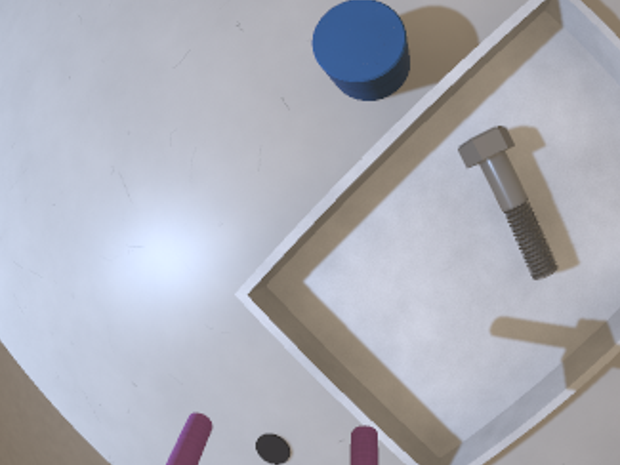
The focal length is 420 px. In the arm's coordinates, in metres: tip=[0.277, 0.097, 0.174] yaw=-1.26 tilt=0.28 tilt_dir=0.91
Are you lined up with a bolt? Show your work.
Bolt: at (510, 197)
Spot straight below the gripper: (342, 336)
Error right in the image ~ 0.086 m
Error up in the image ~ 0.085 m
Image right, in the arm's axes = (cos(yaw), sin(yaw)) = (cos(-1.26), sin(-1.26)) = (0.306, -0.952)
Image up, in the arm's axes = (-sin(yaw), cos(yaw)) = (0.952, 0.306)
Move = error right * image right + error up * image up = 0.086 * (0.306, -0.952) + 0.085 * (0.952, 0.306) = (0.107, -0.056) m
New position = tip + move = (0.277, 0.097) + (0.107, -0.056) = (0.384, 0.041) m
Length of the move = sqrt(0.107**2 + (-0.056)**2) = 0.121 m
Lined up (within 0.02 m)? 0.121 >= 0.02, so no
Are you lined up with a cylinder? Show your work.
Cylinder: at (363, 48)
Spot straight below the gripper: (342, 336)
Error right in the image ~ 0.012 m
Error up in the image ~ 0.153 m
Image right, in the arm's axes = (cos(yaw), sin(yaw)) = (cos(-1.26), sin(-1.26)) = (0.306, -0.952)
Image up, in the arm's axes = (-sin(yaw), cos(yaw)) = (0.952, 0.306)
Move = error right * image right + error up * image up = 0.012 * (0.306, -0.952) + 0.153 * (0.952, 0.306) = (0.149, 0.035) m
New position = tip + move = (0.277, 0.097) + (0.149, 0.035) = (0.426, 0.132) m
Length of the move = sqrt(0.149**2 + 0.035**2) = 0.153 m
Lined up (within 0.02 m)? 0.153 >= 0.02, so no
